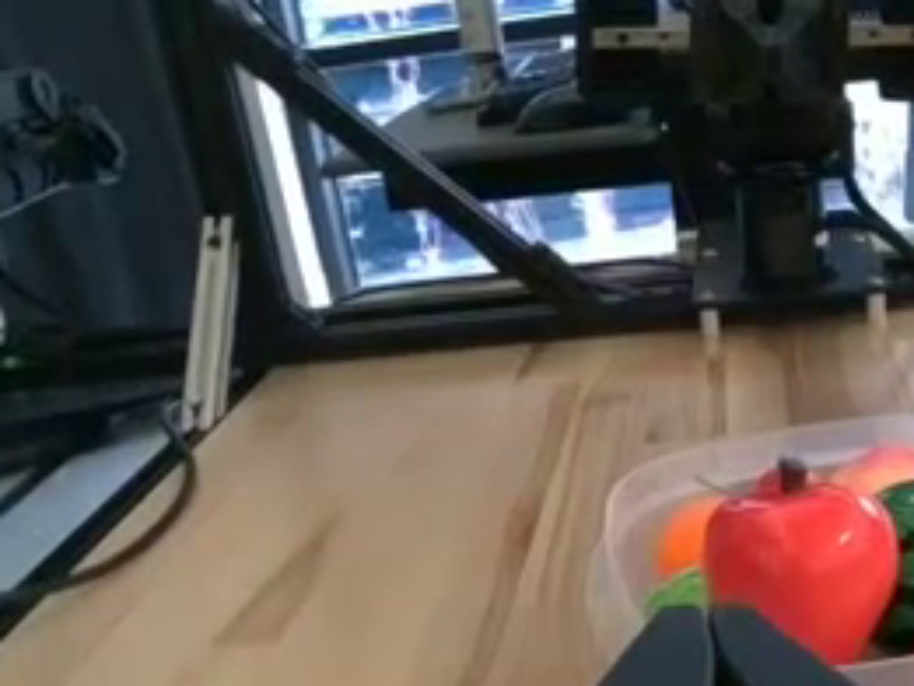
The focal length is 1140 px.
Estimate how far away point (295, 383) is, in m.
0.761
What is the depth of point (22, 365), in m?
0.830
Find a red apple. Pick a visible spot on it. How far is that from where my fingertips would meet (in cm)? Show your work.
Where the fingertips would meet: at (721, 657), depth ≈ 10.9 cm
Red apple: at (803, 540), depth ≈ 32.4 cm
Ahead = object depth - fingertip depth = 32.4 - 10.9 = 21.5 cm
Right of the fingertips ≈ 4.4 cm
Down from the fingertips ≈ 0.3 cm
Total distance = sqrt(ahead^2 + right^2 + down^2) = sqrt(21.5^2 + 4.4^2 + 0.3^2) = 21.9 cm
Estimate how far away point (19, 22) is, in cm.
274.0
